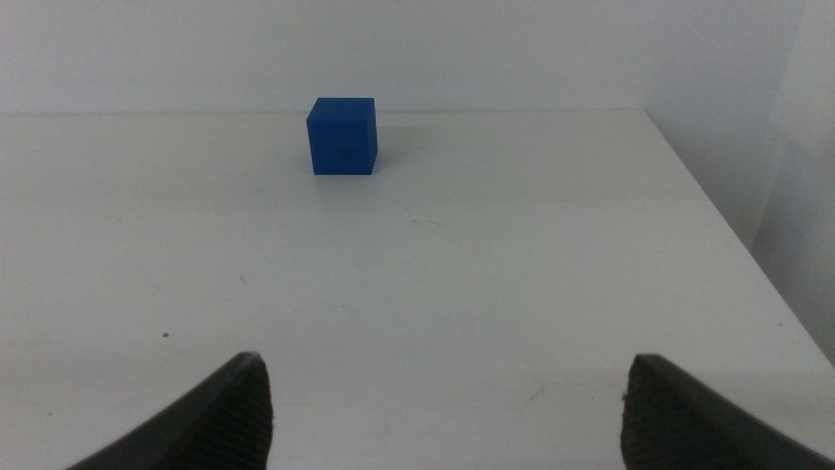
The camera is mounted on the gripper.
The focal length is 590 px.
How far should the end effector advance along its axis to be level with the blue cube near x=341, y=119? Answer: Around 0.391 meters.
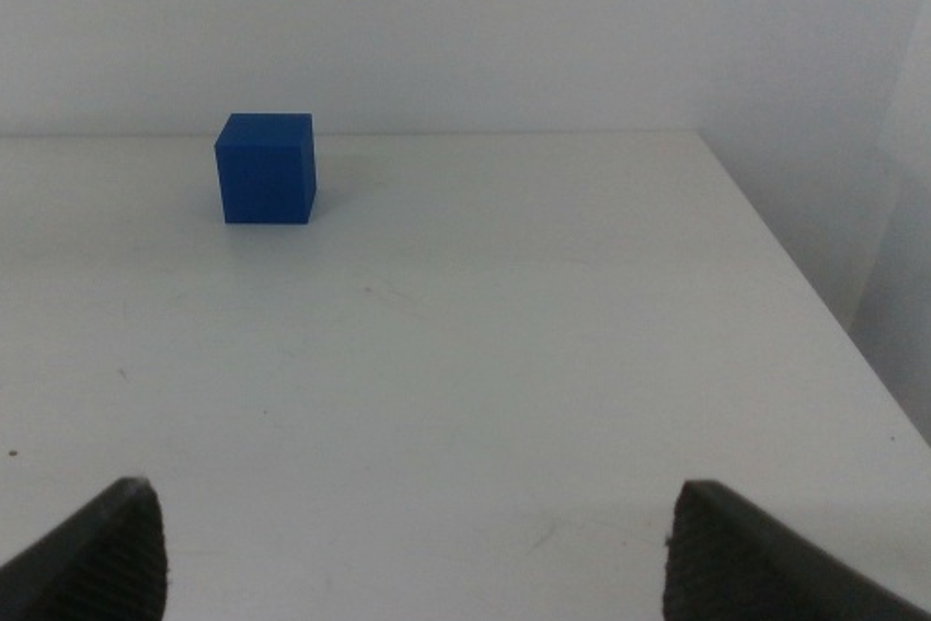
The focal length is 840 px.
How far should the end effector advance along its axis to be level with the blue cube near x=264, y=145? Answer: Around 0.389 meters.
